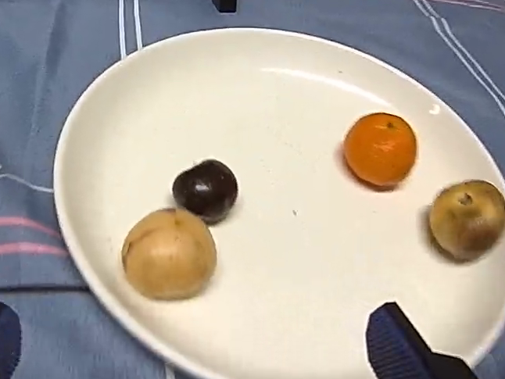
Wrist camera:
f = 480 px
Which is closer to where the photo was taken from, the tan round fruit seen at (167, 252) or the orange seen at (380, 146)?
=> tan round fruit
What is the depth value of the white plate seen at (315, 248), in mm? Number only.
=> 240
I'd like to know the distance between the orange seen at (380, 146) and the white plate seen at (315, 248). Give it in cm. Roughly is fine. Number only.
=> 7
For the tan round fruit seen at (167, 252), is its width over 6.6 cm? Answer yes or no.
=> No
